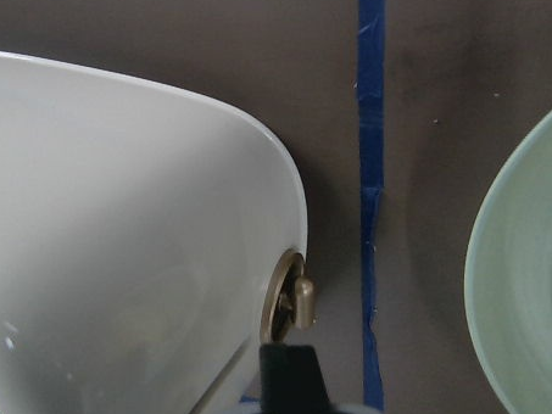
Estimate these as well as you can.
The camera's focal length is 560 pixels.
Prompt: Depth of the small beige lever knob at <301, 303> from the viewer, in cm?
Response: Around 22.3cm

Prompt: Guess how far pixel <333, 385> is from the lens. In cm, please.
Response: Around 29.7cm

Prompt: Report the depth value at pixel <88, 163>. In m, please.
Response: Around 0.174m

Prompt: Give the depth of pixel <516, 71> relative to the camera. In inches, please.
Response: Around 8.1in

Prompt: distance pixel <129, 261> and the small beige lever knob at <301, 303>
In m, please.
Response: Around 0.090m

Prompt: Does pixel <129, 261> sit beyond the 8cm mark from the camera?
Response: Yep

